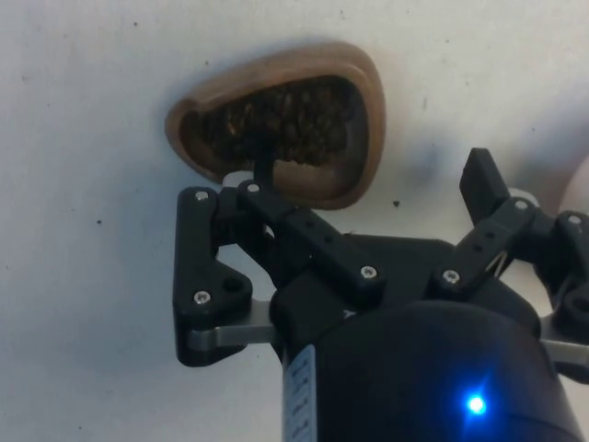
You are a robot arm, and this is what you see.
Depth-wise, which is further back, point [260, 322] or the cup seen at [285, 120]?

the cup seen at [285, 120]

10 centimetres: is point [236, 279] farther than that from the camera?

yes

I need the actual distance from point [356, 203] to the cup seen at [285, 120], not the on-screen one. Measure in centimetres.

6.3 centimetres

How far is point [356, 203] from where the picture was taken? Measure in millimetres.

292 millimetres

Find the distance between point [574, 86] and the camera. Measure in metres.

0.255 metres

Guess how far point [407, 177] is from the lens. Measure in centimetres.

28.3 centimetres

